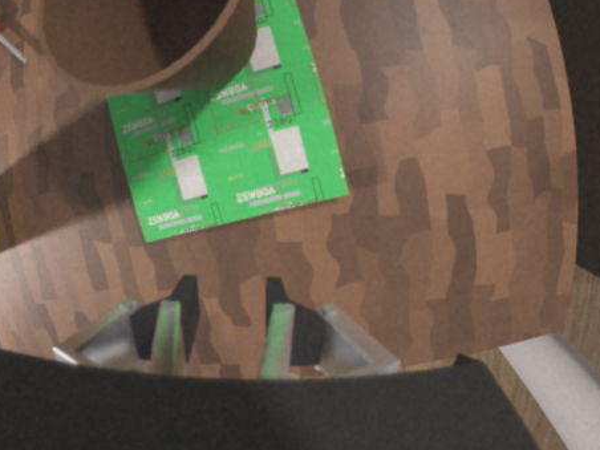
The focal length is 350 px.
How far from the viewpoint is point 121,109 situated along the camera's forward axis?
0.603ft

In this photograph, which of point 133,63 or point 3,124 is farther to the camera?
point 3,124

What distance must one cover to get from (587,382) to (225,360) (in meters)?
0.41

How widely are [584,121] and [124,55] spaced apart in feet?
1.32

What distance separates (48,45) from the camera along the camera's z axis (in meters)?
0.10

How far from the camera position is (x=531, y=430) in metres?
1.00

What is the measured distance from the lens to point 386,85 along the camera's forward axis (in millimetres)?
183

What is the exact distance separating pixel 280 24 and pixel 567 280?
0.25 meters

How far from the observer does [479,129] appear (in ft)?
0.60

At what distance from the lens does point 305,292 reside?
21.3cm

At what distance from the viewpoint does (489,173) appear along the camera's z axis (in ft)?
0.62

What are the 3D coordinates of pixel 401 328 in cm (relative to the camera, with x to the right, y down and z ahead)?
(6.6, 6.6, 21.4)

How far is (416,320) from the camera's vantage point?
0.21 meters

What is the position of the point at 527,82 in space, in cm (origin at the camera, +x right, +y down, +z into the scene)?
(14.2, -8.6, 17.4)

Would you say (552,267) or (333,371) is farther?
(552,267)

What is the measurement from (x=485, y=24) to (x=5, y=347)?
48.3 cm
